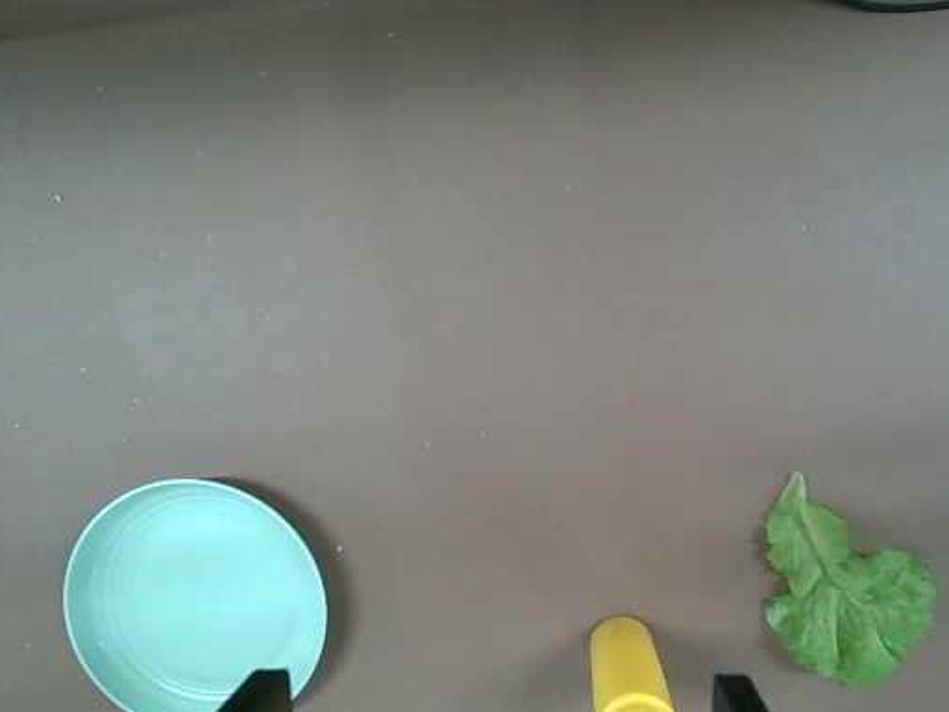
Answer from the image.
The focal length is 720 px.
Where would you grab the yellow squeeze bottle at 631,699, its right or left side, to pull it in toward the middle of the image?
Answer: left
To drag the green lettuce leaf away from the yellow squeeze bottle at 631,699, should I pull it leftward in the picture?
Answer: no
With pixel x increasing to the right, is the image centre's x minus the green lettuce leaf's x-coordinate negative or positive?
Answer: negative
